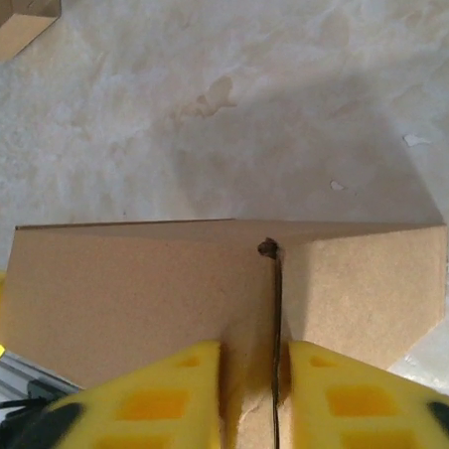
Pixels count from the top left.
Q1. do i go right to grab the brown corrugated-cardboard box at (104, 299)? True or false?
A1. False

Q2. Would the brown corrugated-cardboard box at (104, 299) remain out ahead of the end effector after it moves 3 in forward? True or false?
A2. False

